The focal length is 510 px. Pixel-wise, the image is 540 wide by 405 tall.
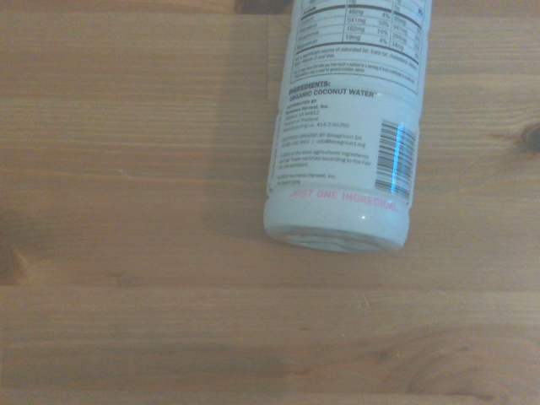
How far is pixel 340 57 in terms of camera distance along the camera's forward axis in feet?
0.715

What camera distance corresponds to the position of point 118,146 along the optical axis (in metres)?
0.251

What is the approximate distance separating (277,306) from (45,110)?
0.149 m

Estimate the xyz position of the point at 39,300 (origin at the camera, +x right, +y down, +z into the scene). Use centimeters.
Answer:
(-10.6, 4.3, 23.9)

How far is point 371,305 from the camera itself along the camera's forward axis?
9.36 inches

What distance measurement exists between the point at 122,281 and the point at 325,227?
10.1 cm

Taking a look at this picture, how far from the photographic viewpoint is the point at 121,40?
261 mm

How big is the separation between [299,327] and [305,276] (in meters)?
0.024

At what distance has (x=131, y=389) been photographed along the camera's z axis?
0.232 metres

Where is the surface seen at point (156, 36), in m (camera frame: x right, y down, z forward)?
(-0.056, -0.087, 0.261)

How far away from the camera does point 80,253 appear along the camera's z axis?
0.243 m

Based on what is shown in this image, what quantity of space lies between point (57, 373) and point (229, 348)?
0.078 meters

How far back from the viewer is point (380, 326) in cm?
23.6

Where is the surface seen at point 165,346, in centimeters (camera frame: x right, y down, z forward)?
(-4.7, 6.3, 23.5)

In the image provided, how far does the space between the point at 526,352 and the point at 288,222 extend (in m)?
0.126

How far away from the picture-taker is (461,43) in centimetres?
26.0

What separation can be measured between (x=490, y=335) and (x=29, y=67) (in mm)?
257

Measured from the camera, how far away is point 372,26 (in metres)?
0.219
